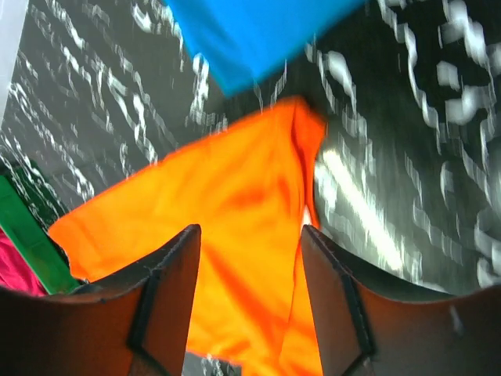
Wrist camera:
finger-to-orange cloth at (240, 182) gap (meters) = 0.15
